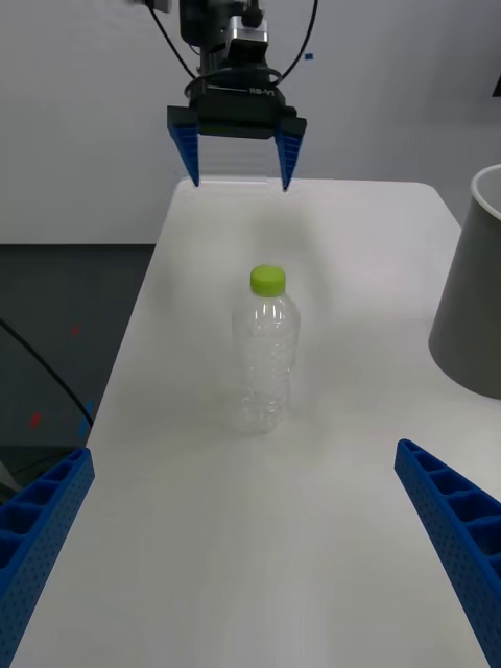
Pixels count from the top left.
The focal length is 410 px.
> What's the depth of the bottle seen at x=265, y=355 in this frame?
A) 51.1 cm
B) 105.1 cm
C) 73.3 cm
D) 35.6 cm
D
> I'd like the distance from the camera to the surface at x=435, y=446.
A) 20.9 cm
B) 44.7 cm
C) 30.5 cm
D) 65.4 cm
B
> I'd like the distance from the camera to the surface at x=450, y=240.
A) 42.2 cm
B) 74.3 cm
B
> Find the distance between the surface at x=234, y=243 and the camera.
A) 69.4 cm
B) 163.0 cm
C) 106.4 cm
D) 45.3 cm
A
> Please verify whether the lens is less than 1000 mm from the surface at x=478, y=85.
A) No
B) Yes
A
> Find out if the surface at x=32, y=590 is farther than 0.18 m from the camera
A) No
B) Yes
A
